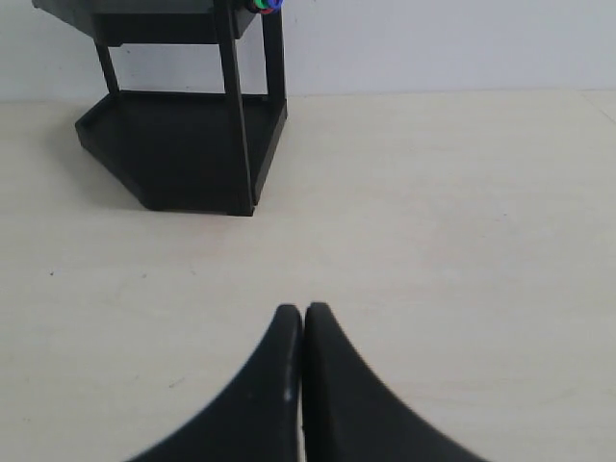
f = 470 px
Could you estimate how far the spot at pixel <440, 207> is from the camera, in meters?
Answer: 0.448 meters.
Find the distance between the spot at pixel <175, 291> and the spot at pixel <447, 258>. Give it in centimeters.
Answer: 21.9 centimeters.
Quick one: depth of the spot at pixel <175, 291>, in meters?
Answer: 0.370 meters.
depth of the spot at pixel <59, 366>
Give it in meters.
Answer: 0.318 meters.
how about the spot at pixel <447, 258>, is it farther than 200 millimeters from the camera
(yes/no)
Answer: Yes.
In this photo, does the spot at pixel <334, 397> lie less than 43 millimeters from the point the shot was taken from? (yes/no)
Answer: No.
